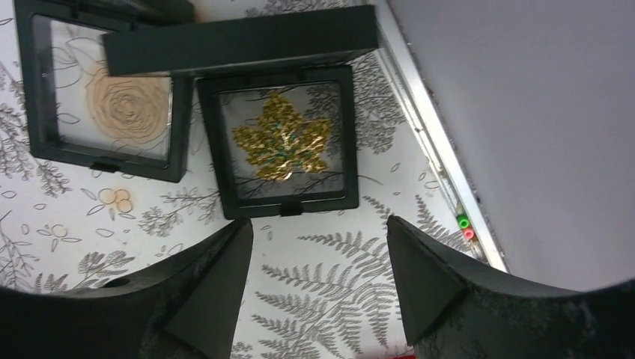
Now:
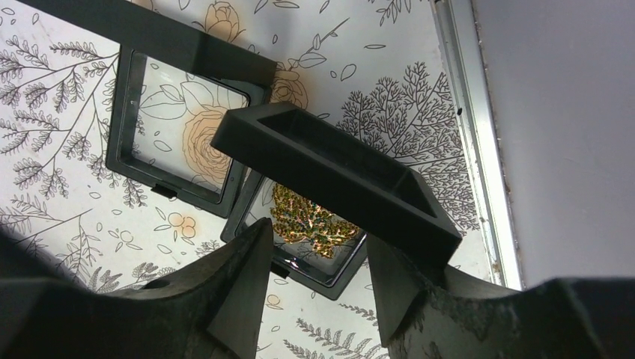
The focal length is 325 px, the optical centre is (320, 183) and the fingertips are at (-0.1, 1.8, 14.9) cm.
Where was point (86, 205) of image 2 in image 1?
[3, 208]
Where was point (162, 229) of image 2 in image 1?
[96, 211]
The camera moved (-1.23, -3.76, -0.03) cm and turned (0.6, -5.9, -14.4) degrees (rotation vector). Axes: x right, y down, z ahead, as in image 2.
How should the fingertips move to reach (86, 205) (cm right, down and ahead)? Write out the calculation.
Match in image 1: (3, 208)
Lens distortion: small
Corrected for the turn = (3, 208) rotated by (-0.6, 5.9, 14.4) degrees = (65, 140)
Disparity in y = 140 - 205 = -65 px
Pixels from centre = 140 - 183 = -43 px
Depth = (focal length · move down - pixels from centre · move ahead) / disparity = (325 · (-3.76) - (-43) · (-0.03)) / (-65) = (-1222 - 1.29) / (-65) = -1223.29 / (-65) = 18.8 cm
Right of the camera ≈ -13.7 cm
Down from the camera ≈ 1.3 cm
Offset = (right, down, depth) - fingertips = (-13.7, 1.3, 18.8) - (-0.1, 1.8, 14.9) = (-13.6, -0.5, 3.9) cm
Between the fingers? no
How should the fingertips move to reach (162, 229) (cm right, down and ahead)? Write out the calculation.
Match in image 1: (96, 211)
Lens distortion: small
Corrected for the turn = (96, 211) rotated by (-0.6, 5.9, 14.4) degrees = (142, 163)
Disparity in y = 163 - 229 = -66 px
Pixels from centre = 163 - 183 = -20 px
Depth = (focal length · move down - pixels from centre · move ahead) / disparity = (325 · (-3.76) - (-20) · (-0.03)) / (-66) = (-1222 - 0.6) / (-66) = -1222.6 / (-66) = 18.5 cm
Right of the camera = (x - centre x) · depth / focal length = (162 - 320) · 18.5 / 325 = -9.0 cm
Down from the camera = (y - centre y) · depth / focal length = (229 - 183) · 18.5 / 325 = 2.6 cm
Offset = (right, down, depth) - fingertips = (-9.0, 2.6, 18.5) - (-0.1, 1.8, 14.9) = (-8.9, 0.8, 3.6) cm
Between the fingers? no
